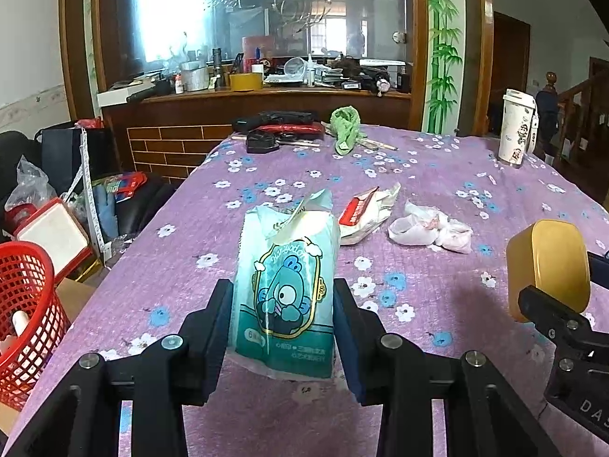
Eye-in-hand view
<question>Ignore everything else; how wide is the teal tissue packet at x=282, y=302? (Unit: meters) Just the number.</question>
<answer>0.040</answer>
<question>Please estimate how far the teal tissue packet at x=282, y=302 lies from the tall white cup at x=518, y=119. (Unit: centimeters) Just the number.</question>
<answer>71.0</answer>
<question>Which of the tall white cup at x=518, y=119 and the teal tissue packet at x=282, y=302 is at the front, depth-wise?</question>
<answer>teal tissue packet</answer>
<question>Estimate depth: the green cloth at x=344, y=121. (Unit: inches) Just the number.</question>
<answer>24.2</answer>
